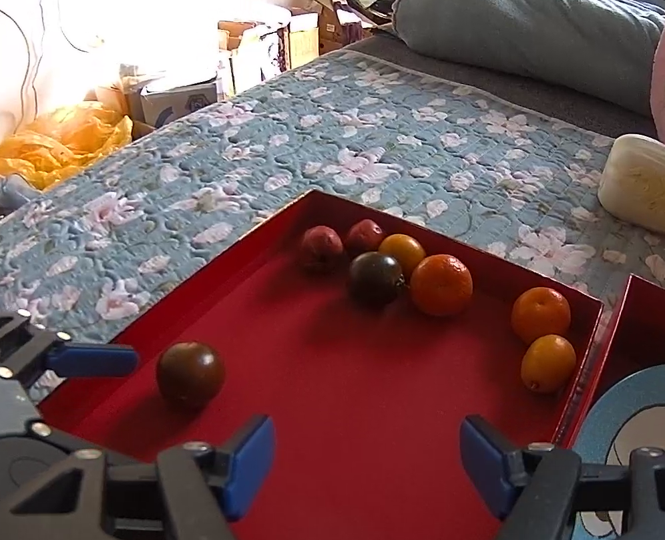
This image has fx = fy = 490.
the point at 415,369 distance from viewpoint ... 0.30 metres
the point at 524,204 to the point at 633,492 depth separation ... 0.37 metres
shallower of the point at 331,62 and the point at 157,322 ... The point at 157,322
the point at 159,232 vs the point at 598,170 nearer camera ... The point at 159,232
